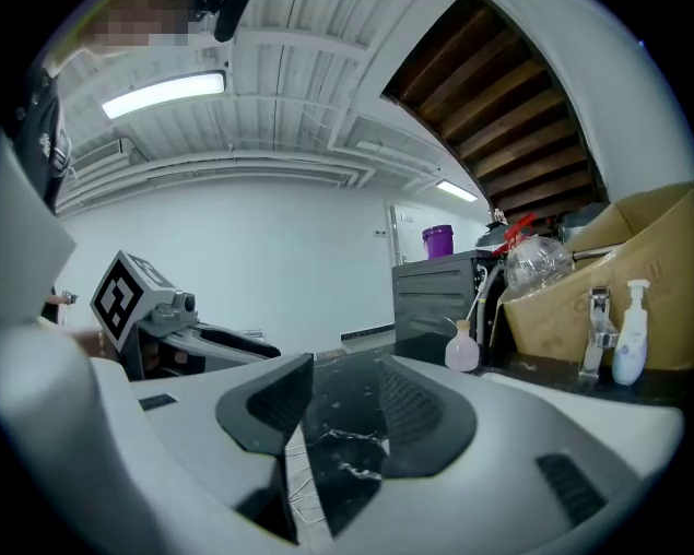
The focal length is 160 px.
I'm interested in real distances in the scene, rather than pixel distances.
1. How far from point column 330, row 367 is point column 407, row 125? Round it.
2.3 m
2. How far does the camera sit from point column 430, row 152? Round it.
2.0 m
3. Which is the more faraway one, point column 269, row 372 or point column 389, row 181?
point column 389, row 181
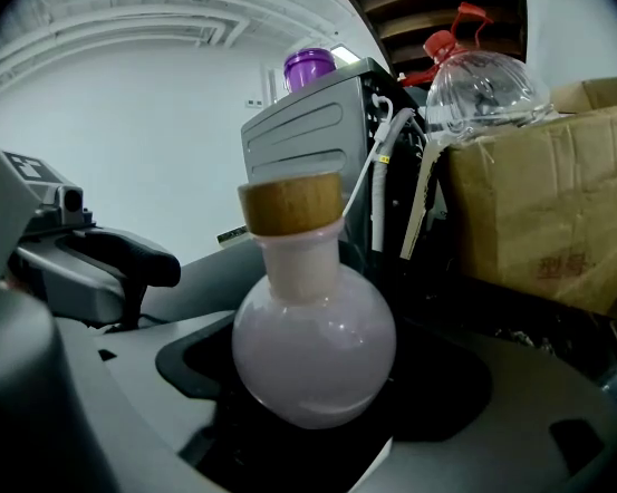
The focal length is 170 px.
4. How far from point column 298, row 383 is point column 186, row 113? Round it.
2.1 m
5. How far does the camera sit from point column 210, row 224? Round it.
1.7 m
6. Which is the more faraway one, point column 364, row 147 or point column 191, row 223?
point column 191, row 223
